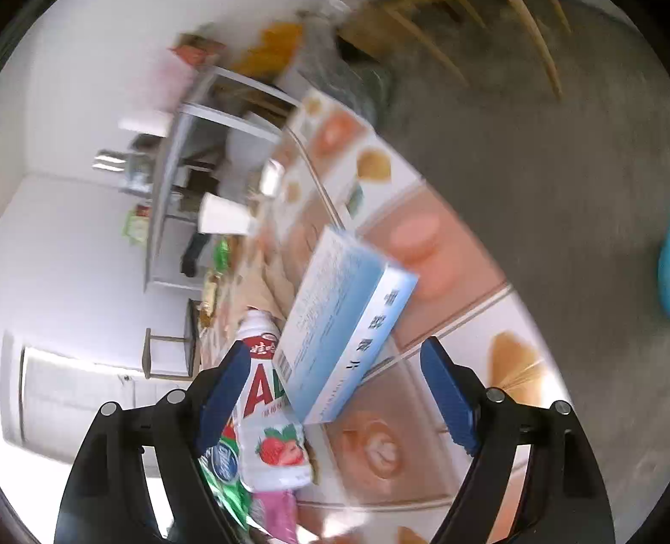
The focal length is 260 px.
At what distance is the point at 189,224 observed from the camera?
5.669 feet

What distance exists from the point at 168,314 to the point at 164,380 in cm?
57.3

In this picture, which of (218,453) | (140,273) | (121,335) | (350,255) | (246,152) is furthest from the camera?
(140,273)

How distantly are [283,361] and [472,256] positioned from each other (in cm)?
15.7

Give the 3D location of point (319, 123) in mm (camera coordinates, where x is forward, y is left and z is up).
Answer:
(311, 21, 199)

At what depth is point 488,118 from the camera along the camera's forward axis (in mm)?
565

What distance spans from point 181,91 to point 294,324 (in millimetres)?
843

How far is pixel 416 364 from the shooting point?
0.462ft

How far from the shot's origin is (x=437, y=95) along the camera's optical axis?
0.72 metres

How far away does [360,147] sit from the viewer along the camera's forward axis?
0.23 metres

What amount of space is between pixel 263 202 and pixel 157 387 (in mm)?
2065

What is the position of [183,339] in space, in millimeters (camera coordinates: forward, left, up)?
(1593, 1071, -476)

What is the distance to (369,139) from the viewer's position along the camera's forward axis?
22.7 cm

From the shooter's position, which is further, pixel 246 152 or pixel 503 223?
pixel 246 152

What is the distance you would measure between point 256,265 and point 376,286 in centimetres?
28.4

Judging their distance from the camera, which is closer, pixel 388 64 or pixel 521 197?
pixel 521 197

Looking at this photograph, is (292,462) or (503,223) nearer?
(292,462)

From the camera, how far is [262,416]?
177 millimetres

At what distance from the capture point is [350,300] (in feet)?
0.47

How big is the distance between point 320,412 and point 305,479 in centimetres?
7.2

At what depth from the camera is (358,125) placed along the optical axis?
0.804ft

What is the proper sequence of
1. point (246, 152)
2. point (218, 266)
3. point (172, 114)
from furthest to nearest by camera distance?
1. point (246, 152)
2. point (172, 114)
3. point (218, 266)

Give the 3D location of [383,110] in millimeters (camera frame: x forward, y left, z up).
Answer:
(916, -198, 660)
